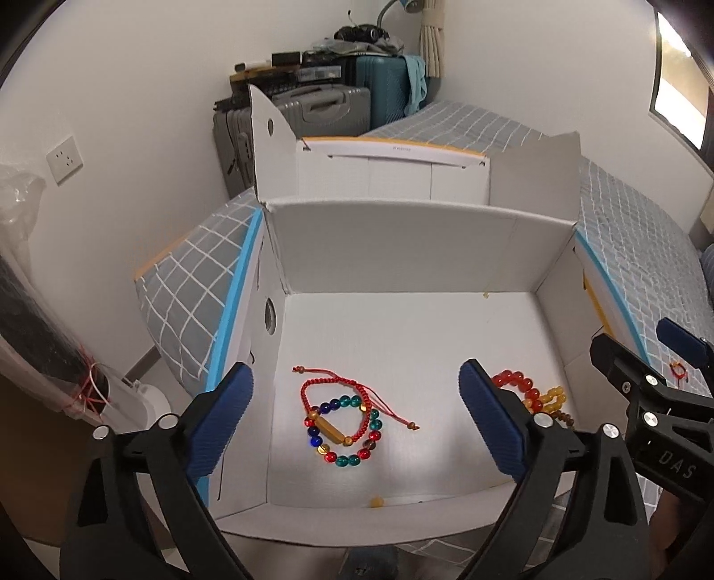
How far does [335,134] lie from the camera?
68.8 cm

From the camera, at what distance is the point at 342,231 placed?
238 mm

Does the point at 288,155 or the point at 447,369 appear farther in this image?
the point at 288,155

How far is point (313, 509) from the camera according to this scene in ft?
0.545

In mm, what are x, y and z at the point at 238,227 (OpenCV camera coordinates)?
(-168, -95, 364)

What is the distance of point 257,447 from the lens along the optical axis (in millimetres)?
171

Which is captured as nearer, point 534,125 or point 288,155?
point 288,155

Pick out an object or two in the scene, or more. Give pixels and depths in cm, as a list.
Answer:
- gold tube bar (330,429): 20.5 cm

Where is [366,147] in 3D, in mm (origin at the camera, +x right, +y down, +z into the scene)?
(19, -236, 401)

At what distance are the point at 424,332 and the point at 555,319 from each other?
0.572ft

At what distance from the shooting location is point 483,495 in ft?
0.523

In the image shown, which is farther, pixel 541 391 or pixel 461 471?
pixel 541 391

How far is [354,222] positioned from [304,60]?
80.9 centimetres

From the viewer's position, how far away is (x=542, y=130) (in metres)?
0.810

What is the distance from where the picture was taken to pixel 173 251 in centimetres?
36.7

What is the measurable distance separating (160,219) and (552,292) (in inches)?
35.50

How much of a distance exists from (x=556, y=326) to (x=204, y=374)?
412mm

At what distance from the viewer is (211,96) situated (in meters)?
0.544
